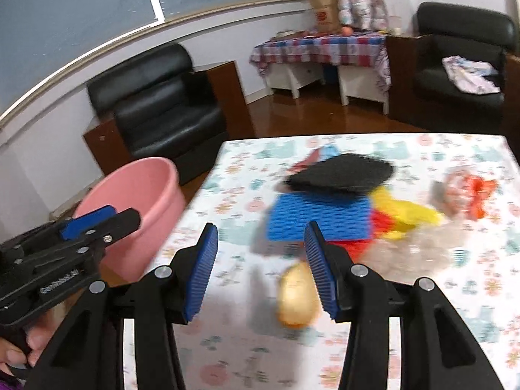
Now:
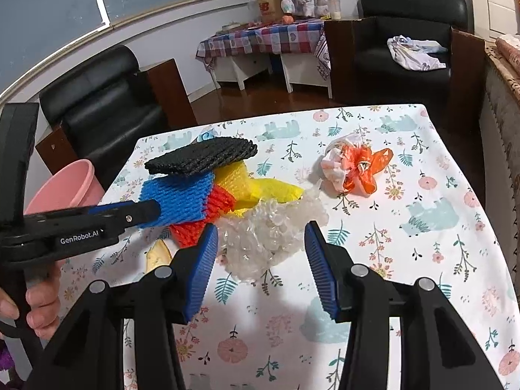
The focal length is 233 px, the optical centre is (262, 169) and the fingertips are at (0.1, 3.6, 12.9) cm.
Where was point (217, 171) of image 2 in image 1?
[373, 191]
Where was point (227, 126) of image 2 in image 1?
[337, 141]
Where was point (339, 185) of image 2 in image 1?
[459, 210]
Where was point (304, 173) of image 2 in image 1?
[425, 196]
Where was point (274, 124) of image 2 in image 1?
[382, 143]
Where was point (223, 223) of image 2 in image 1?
[382, 245]
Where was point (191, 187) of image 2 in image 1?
[350, 204]
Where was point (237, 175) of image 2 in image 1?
[381, 196]
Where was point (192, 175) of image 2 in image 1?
[348, 193]
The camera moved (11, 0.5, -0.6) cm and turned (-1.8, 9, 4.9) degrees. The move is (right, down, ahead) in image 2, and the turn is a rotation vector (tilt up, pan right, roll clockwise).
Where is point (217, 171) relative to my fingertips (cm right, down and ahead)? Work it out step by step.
In image 1: (373, 191)
Lens distortion: small
Corrected for the turn = (373, 191) rotated by (1.8, -9, -4.9) degrees = (332, 175)
Parallax in x = 332 - 217 = 115 px
Pixels from centre = 332 - 262 = 70 px
Depth = (focal length * move right - pixels from centre * move ahead) / parallax = (233 * 11 - 70 * (-0.6)) / 115 = (2563 - (-42)) / 115 = 2605 / 115 = 22.7 cm
Right of the camera: about -4.5 cm
Down from the camera: about 0.1 cm
From the fingertips = (right, down, depth) - fingertips = (-4.5, 0.1, 22.7) - (0.1, 3.6, 12.9) = (-4.6, -3.5, 9.8) cm
Between the fingers? no
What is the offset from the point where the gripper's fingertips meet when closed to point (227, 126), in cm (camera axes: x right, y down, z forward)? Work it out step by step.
In image 1: (337, 141)
Lens distortion: small
Corrected for the turn = (337, 141) rotated by (1.8, -9, -4.9) degrees = (296, 130)
Parallax in x = 296 - 227 = 69 px
Pixels from centre = 296 - 262 = 34 px
Depth = (focal length * move right - pixels from centre * move ahead) / parallax = (233 * 11 - 34 * (-0.6)) / 69 = (2563 - (-20.4)) / 69 = 2583.4 / 69 = 37.4 cm
Right of the camera: about -5.8 cm
Down from the camera: about -7.1 cm
From the fingertips = (right, down, depth) - fingertips = (-5.8, -7.1, 37.4) - (0.1, 3.6, 12.9) = (-5.9, -10.7, 24.5) cm
Between the fingers? no
